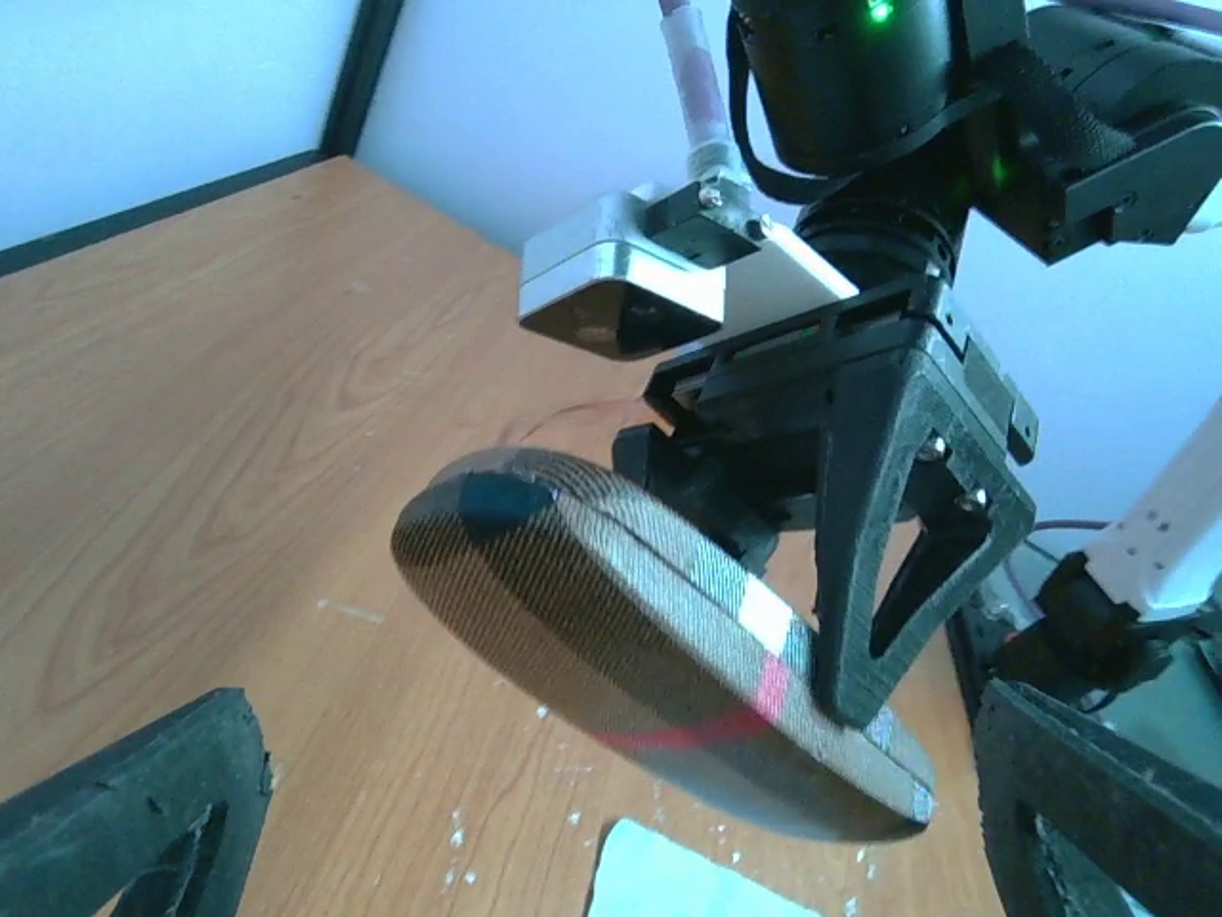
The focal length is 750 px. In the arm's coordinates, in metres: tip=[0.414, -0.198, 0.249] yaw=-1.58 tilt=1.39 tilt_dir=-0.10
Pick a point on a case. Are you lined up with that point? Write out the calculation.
Case: at (631, 621)
Going straight down, the gripper lands: below the picture
Error right in the picture ≈ 0.010 m
Error up in the picture ≈ 0.033 m
Picture right, in the arm's axes = (cos(yaw), sin(yaw)) = (cos(-1.58), sin(-1.58)) = (-0.009, -1.000)
Picture up, in the arm's axes = (-sin(yaw), cos(yaw)) = (1.000, -0.009)
Move = error right × picture right + error up × picture up = 0.010 × (-0.009, -1.000) + 0.033 × (1.000, -0.009) = (0.033, -0.010) m
Target = tip + move = (0.414, -0.198) + (0.033, -0.010) = (0.447, -0.208) m
Length of the move = √(0.033² + (-0.010)²) = 0.034 m
Lined up (within 0.02 m)? 0.034 ≥ 0.02, so no
